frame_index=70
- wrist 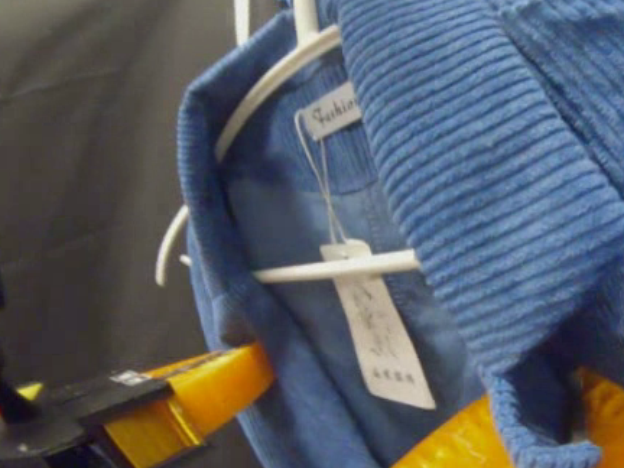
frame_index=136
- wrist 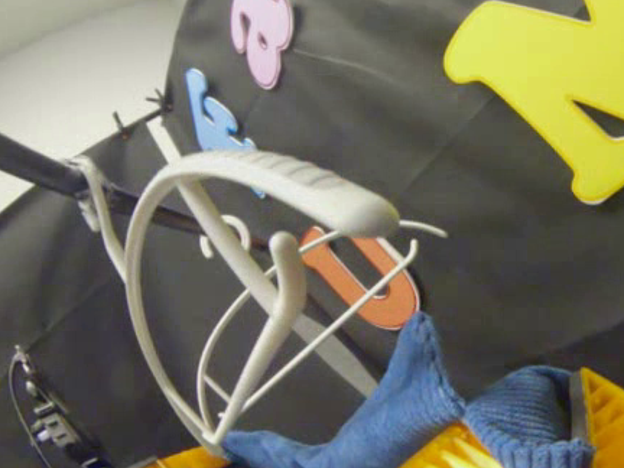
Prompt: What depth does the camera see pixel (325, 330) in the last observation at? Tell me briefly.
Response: It's about 1107 mm away.

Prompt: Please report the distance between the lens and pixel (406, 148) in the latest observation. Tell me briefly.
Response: Approximately 640 mm.

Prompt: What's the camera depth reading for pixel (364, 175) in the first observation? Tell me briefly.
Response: Roughly 179 mm from the viewpoint.

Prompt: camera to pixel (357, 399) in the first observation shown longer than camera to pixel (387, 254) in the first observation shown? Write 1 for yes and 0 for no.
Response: 1

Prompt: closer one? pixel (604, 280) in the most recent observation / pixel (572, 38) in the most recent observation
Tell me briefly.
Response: Looks like pixel (572, 38) in the most recent observation.

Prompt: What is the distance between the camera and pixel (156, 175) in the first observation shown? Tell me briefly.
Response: Maybe 1011 mm.

